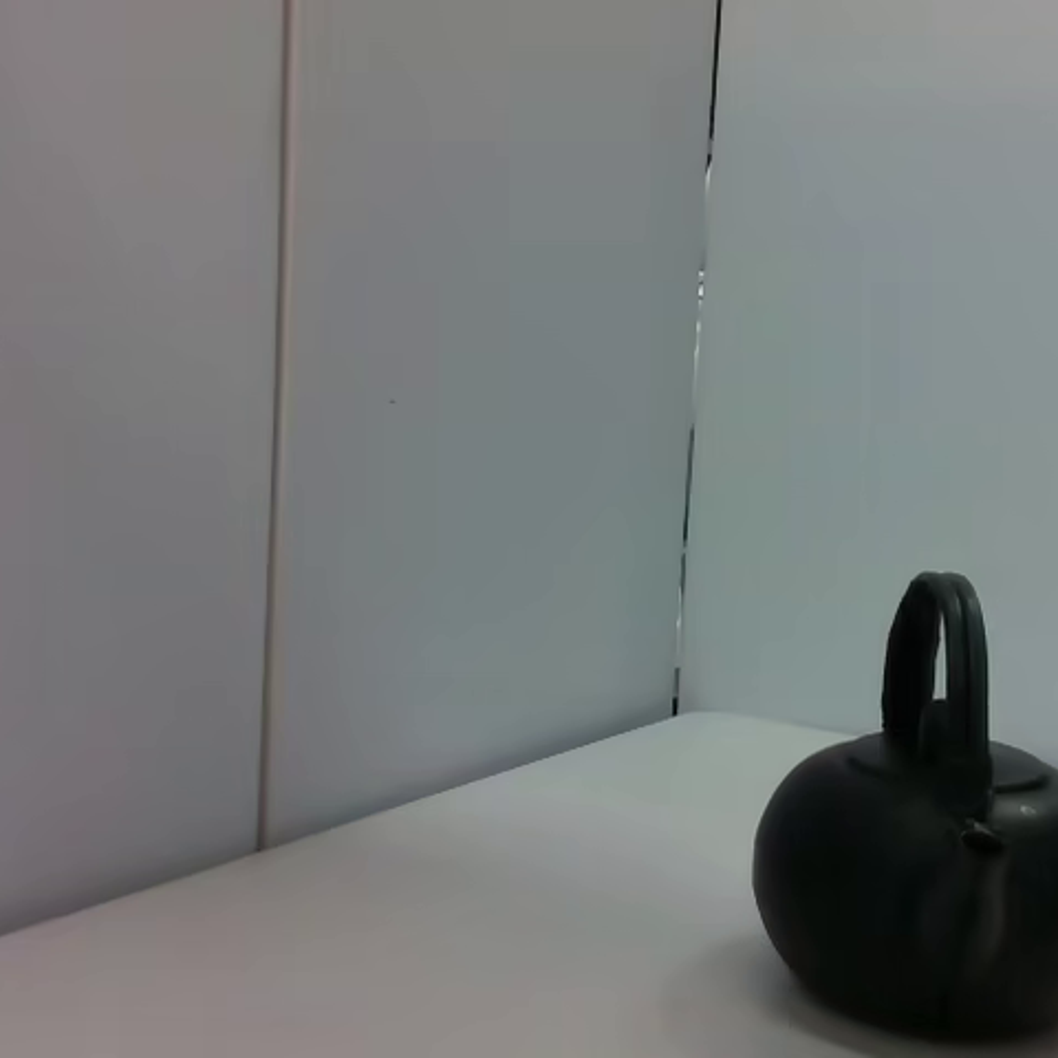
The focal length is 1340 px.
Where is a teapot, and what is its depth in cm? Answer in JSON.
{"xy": [942, 893], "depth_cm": 43.0}
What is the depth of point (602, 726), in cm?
88.0
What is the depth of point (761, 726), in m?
0.926
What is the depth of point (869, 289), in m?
0.890
